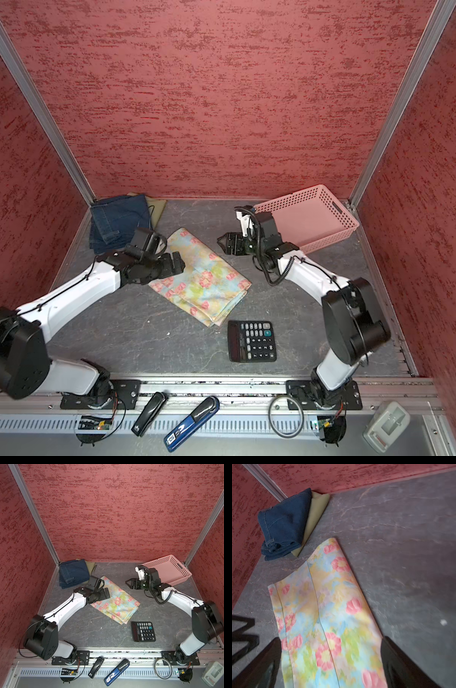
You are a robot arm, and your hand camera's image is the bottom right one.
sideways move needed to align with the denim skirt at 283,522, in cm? 15.7 centimetres left
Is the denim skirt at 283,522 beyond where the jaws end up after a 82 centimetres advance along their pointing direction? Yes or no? no
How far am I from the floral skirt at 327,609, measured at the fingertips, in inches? 7.2 inches
